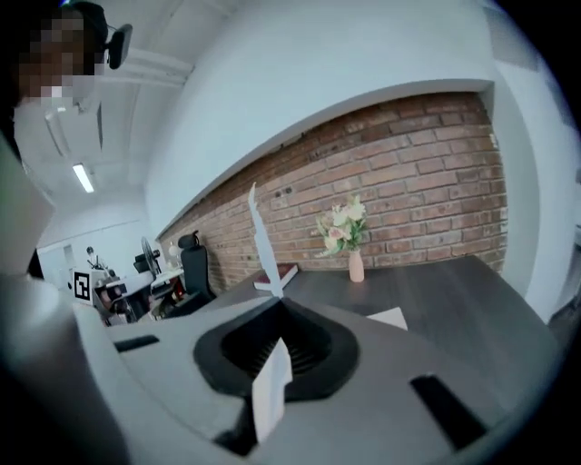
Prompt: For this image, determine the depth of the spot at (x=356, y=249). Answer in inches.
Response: Close to 19.2 inches.

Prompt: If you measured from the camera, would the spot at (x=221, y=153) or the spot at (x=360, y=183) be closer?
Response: It looks like the spot at (x=360, y=183) is nearer.

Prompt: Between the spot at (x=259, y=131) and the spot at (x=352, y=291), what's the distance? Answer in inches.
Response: Roughly 31.1 inches in a straight line.

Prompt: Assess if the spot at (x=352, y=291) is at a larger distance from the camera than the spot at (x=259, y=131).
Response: no

